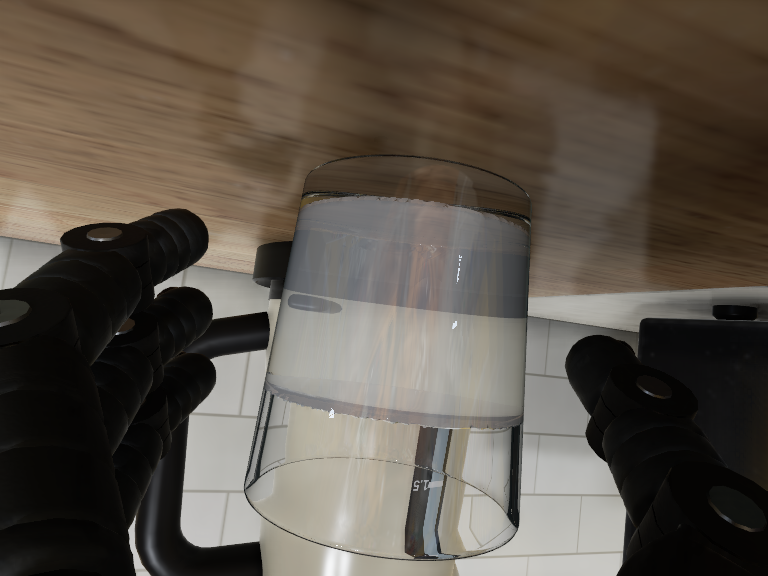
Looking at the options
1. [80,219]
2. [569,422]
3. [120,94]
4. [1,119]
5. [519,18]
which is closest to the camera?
[519,18]

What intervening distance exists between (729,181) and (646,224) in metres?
0.041

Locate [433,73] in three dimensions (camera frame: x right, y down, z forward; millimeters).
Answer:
(8, -36, 78)

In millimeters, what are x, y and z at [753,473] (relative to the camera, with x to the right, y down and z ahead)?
(197, 99, 248)

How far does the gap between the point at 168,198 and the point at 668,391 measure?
0.189 m

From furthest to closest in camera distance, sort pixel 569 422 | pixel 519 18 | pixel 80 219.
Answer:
pixel 569 422 → pixel 80 219 → pixel 519 18

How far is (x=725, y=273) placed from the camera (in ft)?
0.673

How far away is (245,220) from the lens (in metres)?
0.220

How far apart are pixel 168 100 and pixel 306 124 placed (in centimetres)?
3.0

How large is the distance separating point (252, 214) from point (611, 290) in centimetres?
22.6

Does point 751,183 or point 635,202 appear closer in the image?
point 751,183

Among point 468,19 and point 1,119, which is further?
point 1,119

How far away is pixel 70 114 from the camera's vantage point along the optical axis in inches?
4.57

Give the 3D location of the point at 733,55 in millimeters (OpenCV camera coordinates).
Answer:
(49, -32, 65)

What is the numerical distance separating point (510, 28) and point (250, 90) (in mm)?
52

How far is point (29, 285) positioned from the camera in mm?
77

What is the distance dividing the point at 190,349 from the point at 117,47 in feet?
0.690

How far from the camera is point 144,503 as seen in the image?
0.258 meters

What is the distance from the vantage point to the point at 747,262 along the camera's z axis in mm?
181

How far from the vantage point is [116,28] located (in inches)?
3.02

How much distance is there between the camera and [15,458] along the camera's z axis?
0.046m

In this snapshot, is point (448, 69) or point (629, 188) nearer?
point (448, 69)

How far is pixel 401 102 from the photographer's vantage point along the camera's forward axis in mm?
89
